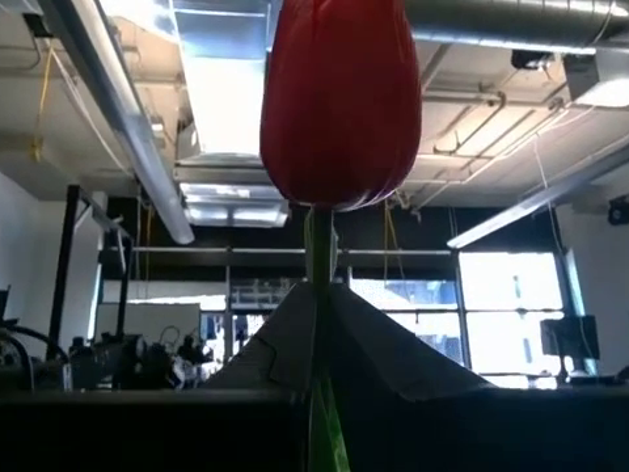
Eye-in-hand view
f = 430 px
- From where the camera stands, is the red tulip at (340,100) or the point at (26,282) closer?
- the red tulip at (340,100)
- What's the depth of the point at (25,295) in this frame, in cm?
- 427 cm
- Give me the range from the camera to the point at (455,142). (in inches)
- 158 in
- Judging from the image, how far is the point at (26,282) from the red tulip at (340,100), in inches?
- 206 in
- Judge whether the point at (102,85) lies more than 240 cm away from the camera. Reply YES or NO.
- NO
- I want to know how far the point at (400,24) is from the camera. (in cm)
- 9 cm
